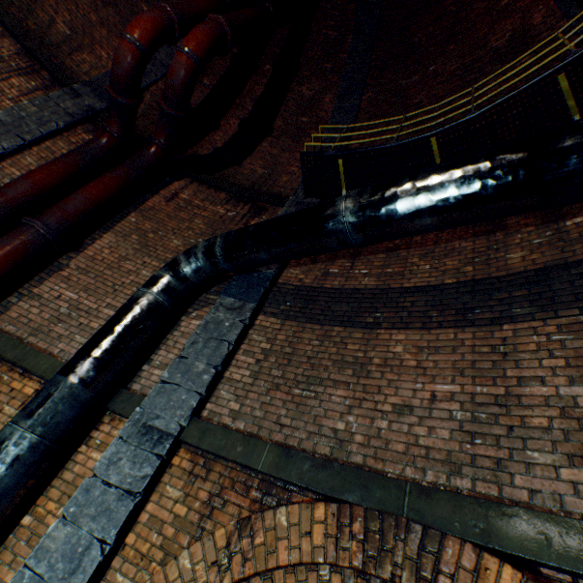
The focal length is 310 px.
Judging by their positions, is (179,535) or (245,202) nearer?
(179,535)

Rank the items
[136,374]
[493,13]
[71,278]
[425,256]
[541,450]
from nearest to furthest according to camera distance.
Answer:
[541,450] < [136,374] < [425,256] < [71,278] < [493,13]

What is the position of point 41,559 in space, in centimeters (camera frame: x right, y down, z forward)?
(-226, 241, 278)

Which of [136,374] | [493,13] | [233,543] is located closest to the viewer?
[233,543]

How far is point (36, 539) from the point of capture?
305 centimetres

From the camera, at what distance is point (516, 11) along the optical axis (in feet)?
21.9

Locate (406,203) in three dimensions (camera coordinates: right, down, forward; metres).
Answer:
(1.07, -0.82, 2.88)

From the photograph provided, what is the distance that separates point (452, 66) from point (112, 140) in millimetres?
7894

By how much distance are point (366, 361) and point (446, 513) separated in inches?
65.1

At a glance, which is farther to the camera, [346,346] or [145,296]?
[145,296]

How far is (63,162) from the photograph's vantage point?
218 inches

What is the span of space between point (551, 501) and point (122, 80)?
7787mm

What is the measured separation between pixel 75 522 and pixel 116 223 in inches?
190

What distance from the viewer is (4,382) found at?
4036mm

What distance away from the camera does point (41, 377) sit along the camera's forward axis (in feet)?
13.4

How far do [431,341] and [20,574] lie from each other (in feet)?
14.7

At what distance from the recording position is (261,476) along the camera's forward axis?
310 centimetres

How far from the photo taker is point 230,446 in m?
3.30

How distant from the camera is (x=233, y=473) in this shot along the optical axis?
3.19m

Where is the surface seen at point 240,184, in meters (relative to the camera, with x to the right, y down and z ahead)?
(-1.23, -2.58, 7.49)

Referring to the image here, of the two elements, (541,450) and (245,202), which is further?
(245,202)

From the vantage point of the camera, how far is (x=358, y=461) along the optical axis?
287 cm

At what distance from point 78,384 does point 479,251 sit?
5.19 metres
